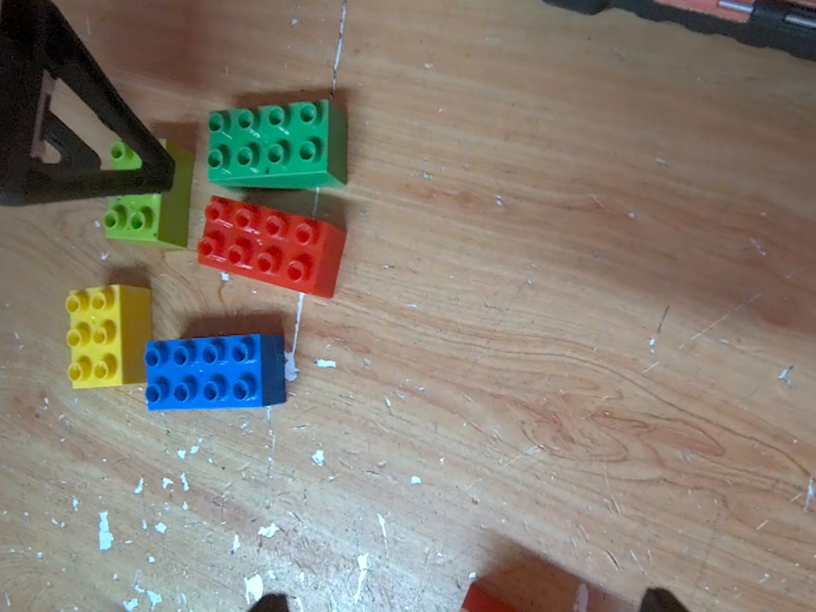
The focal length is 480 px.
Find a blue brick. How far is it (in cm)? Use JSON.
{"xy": [203, 371], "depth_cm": 23.4}
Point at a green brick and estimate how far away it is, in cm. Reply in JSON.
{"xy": [274, 146], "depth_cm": 22.3}
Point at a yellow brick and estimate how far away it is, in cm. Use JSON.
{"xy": [107, 312], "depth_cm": 25.1}
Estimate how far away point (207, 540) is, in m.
0.25
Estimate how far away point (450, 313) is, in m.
0.23
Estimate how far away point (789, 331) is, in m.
0.19
